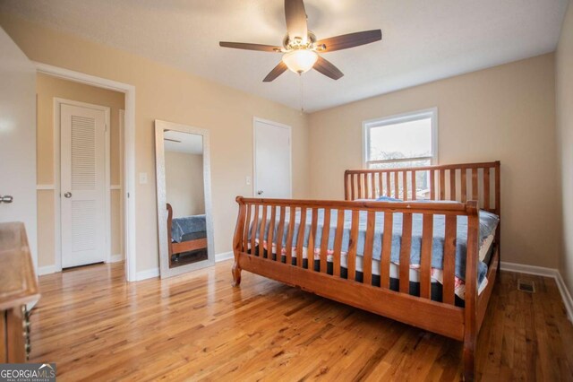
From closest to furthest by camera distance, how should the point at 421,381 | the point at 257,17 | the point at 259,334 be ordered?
the point at 421,381
the point at 259,334
the point at 257,17

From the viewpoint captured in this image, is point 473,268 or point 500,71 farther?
point 500,71

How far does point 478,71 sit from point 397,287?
3.11 meters

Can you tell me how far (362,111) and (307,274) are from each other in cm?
317

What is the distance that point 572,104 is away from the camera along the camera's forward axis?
2.01 meters

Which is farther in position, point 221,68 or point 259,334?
point 221,68

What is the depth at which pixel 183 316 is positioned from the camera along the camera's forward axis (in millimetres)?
2021

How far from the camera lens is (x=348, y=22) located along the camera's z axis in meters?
2.27

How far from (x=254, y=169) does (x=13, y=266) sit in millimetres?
3479

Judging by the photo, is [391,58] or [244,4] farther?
[391,58]

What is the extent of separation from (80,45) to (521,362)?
4.23 meters

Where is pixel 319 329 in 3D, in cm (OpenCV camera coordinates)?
(23, 99, 184)

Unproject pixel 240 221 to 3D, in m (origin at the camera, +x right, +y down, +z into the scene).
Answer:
(-0.49, 0.32, 2.71)

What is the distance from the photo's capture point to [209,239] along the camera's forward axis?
11.2 ft

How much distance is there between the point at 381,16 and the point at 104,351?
127 inches

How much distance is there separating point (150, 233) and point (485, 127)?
4.23 metres

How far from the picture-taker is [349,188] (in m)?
4.29

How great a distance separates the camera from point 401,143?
12.8ft

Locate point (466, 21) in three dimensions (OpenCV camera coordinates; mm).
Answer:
(1586, -1492, 2254)

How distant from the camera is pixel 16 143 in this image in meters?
1.87

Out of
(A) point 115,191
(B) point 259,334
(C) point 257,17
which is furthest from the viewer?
(A) point 115,191

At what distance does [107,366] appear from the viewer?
57.9 inches

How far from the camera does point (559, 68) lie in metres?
2.55
